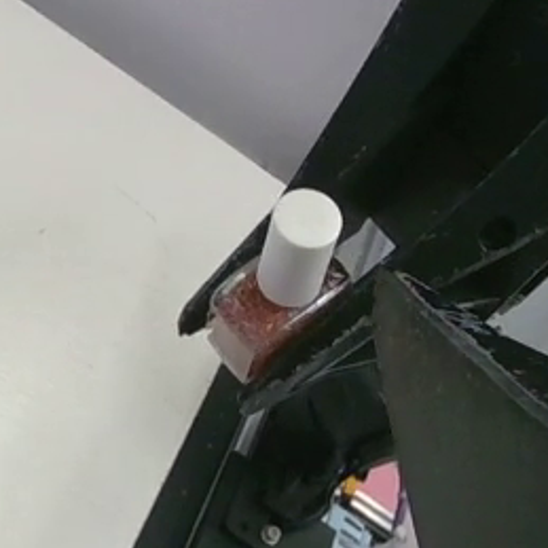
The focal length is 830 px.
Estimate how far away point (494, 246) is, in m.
0.202
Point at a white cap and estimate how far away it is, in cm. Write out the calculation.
Pixel: (307, 221)
Endpoints: (265, 239), (330, 257)
Size in pixels = √((330 − 265)² + (257 − 239)²) = 67 px
Physical size ≈ 1.5 cm
Depth = focal length × physical size ÷ size in pixels = 830 × 1.5 ÷ 67 = 18.6 cm
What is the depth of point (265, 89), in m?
0.845
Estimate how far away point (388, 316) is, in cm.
14.0
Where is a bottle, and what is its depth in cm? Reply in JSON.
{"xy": [280, 290], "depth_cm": 20.0}
